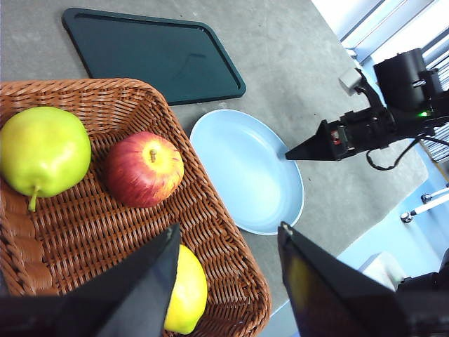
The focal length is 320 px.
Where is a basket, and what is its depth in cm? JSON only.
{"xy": [80, 231], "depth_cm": 30.2}
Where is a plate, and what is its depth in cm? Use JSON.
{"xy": [257, 184], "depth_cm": 48.6}
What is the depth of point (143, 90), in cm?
36.7
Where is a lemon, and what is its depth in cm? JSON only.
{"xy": [189, 294], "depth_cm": 27.4}
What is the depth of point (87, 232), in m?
0.304
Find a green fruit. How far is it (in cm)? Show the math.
Location: (44, 140)
Edges: (18, 113), (67, 188)
Size in the image = √((67 − 18)² + (188 − 113)²) = 90 px
Actual size ≈ 7.1 cm
Depth = focal length × actual size / size in the image = 320 × 7.1 / 90 = 25.2 cm
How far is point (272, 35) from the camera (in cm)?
76.6
